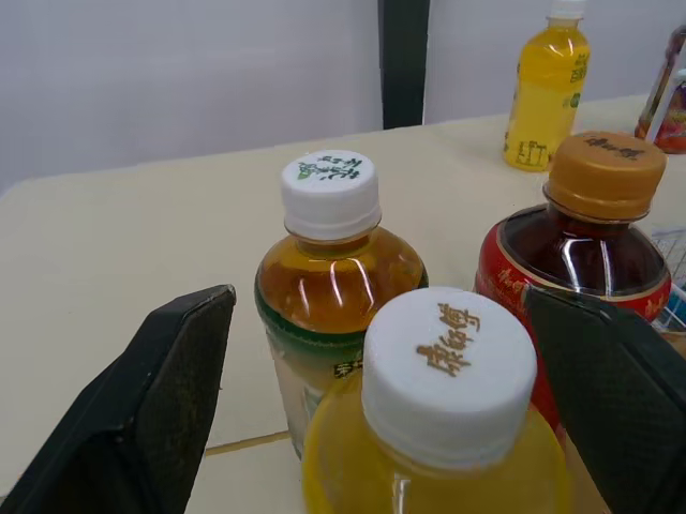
1. Is the yellow bottle at [340, 469] nearer the camera than the spot at pixel [291, 176] is?
Yes
2. Does the camera see the spot at pixel [646, 116] at a greater distance than the spot at pixel [362, 117]?
No
3. What's nearer the camera in this picture, the spot at pixel [527, 60] or the spot at pixel [405, 432]?
spot at pixel [405, 432]
4. i need the depth for the spot at pixel [421, 324]
In millimeters, please. No need to be exact.
73
